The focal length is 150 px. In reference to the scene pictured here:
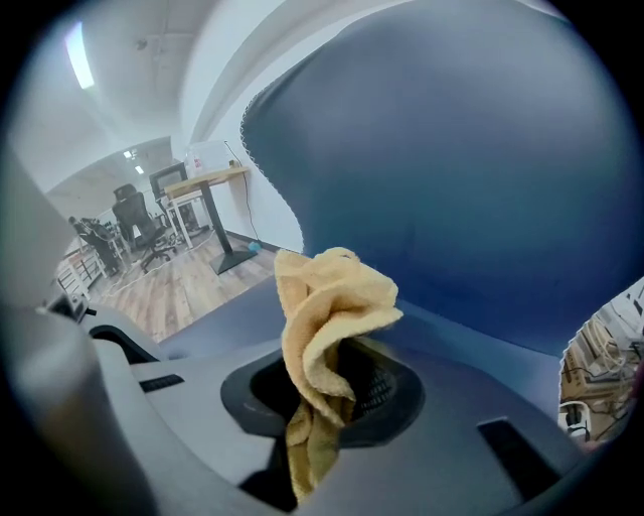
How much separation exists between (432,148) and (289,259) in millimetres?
123

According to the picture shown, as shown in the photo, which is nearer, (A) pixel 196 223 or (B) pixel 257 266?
(B) pixel 257 266

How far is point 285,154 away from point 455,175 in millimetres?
176

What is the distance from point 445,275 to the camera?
0.112 meters

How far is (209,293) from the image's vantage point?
87.6 cm

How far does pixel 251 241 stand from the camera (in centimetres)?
139.7

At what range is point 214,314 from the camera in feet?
0.550

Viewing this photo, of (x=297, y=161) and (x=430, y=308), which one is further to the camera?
(x=297, y=161)

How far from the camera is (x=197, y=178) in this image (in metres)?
0.707

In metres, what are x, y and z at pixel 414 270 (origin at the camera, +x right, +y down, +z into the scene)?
(0.084, 0.012, 0.132)

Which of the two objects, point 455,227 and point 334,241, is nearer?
point 455,227

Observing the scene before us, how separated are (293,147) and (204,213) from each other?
3.273m

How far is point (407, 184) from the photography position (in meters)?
0.104

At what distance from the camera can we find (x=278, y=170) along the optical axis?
180mm

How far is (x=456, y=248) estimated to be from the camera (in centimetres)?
9.7

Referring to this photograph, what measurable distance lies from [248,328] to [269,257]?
1.076 meters

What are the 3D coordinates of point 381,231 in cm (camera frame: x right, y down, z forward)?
(5.4, -2.6, 14.0)

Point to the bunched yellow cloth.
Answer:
(327, 313)
